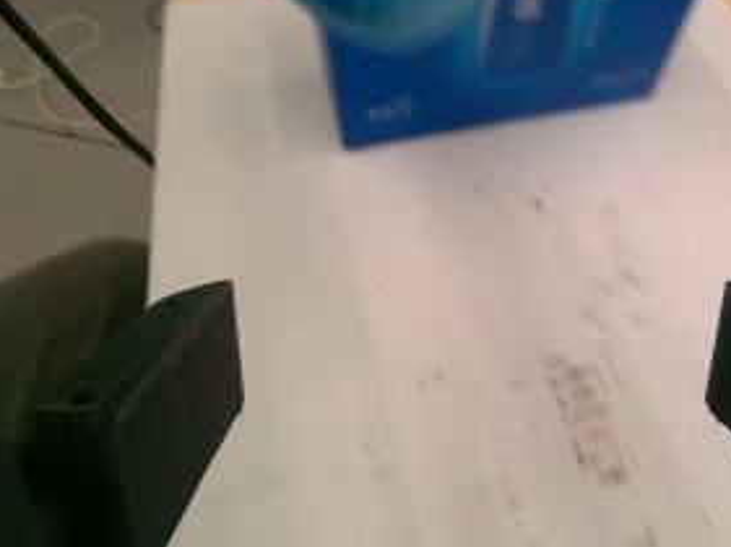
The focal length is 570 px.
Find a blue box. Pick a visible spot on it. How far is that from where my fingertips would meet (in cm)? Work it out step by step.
Where the fingertips would meet: at (465, 308), depth ≈ 11.2 cm
Blue box: at (560, 40), depth ≈ 37.4 cm
Ahead = object depth - fingertip depth = 37.4 - 11.2 = 26.2 cm
Right of the fingertips ≈ 8.4 cm
Down from the fingertips ≈ -16.2 cm
Straight-line distance = √(ahead² + right² + down²) = √(26.2² + 8.4² + (-16.2)²) = 31.9 cm
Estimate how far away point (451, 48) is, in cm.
35.9
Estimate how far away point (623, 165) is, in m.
0.41
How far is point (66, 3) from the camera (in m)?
1.67
